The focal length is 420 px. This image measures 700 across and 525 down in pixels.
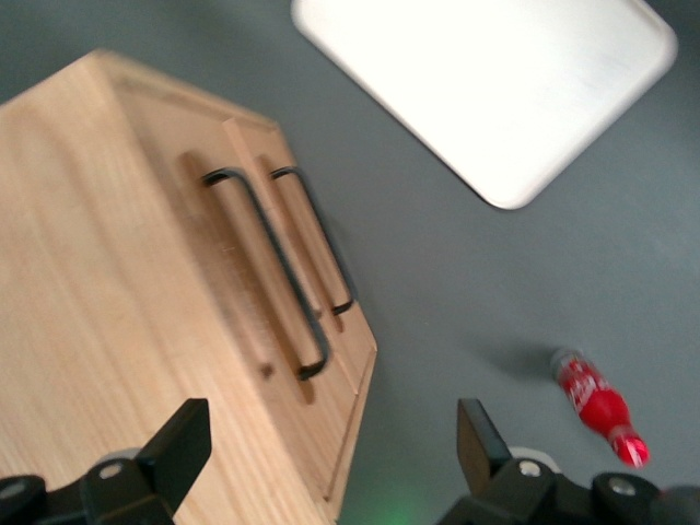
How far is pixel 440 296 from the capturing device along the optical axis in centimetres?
58.5

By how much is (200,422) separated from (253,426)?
0.141m

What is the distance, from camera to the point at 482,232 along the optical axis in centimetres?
55.8

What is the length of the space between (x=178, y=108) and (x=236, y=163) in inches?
2.91

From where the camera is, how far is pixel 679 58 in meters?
0.483

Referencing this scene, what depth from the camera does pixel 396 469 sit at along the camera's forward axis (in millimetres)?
652

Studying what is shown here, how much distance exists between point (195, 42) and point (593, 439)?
0.779m

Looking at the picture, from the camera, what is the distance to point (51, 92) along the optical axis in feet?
0.813

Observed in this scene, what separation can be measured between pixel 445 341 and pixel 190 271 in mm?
426

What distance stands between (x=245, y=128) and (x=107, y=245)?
8.75 inches

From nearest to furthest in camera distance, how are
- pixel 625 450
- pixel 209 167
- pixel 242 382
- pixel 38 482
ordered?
1. pixel 38 482
2. pixel 242 382
3. pixel 209 167
4. pixel 625 450

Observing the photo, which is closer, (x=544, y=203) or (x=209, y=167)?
(x=209, y=167)

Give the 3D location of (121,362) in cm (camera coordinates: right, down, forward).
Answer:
(-15.4, 6.6, 27.6)

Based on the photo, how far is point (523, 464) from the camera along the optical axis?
96 mm

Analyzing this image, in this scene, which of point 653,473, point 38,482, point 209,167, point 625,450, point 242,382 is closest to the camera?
point 38,482

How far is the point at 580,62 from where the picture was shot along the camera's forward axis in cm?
49.9

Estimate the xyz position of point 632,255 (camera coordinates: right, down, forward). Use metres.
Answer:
(0.355, -0.010, 0.535)

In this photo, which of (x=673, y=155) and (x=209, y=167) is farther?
(x=673, y=155)

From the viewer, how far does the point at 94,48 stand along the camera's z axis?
581 mm

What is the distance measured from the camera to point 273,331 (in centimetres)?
31.0

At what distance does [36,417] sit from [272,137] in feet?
1.212

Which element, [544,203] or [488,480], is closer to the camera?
[488,480]

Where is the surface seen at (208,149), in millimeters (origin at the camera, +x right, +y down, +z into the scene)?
(-116, -90, 333)
